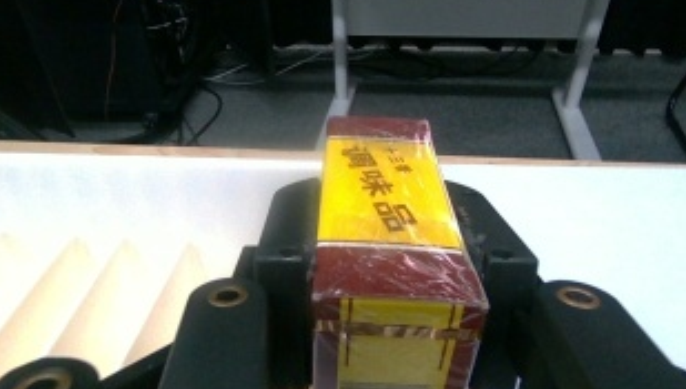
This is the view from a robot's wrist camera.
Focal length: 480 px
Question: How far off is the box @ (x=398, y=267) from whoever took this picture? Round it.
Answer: Approx. 7 centimeters

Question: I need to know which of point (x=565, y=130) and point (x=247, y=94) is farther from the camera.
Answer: Point (x=247, y=94)

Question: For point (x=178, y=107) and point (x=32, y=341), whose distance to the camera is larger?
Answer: Point (x=178, y=107)

